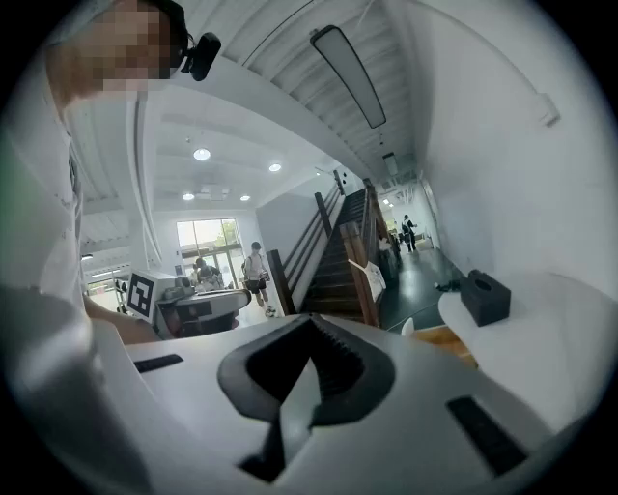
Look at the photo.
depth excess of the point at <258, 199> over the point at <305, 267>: 14.3 ft
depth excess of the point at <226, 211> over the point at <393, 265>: 14.9 ft
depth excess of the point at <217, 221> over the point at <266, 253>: 14.9 ft
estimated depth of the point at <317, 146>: 5.4 ft
